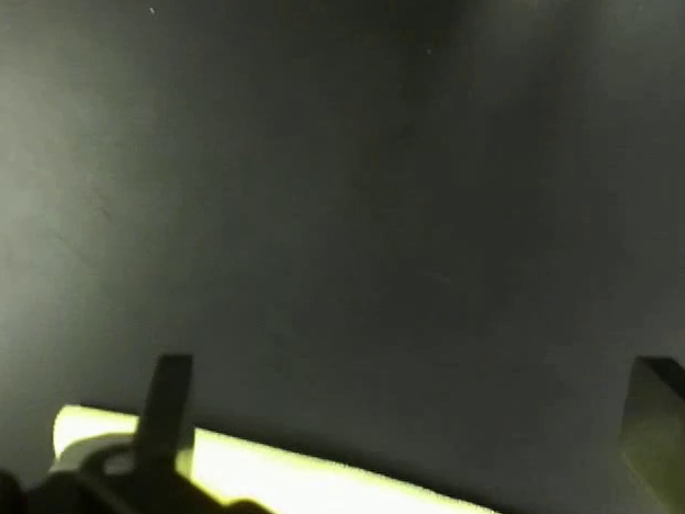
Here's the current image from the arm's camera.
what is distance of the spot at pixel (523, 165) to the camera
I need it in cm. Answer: 39
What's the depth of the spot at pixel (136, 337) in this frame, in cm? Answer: 43
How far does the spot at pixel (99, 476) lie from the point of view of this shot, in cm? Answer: 11
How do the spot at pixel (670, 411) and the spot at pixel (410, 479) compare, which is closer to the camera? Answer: spot at pixel (670, 411)
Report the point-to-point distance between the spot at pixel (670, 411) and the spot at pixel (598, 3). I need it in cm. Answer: 28
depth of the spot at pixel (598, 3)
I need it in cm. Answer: 38
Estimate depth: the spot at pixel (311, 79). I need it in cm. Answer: 41
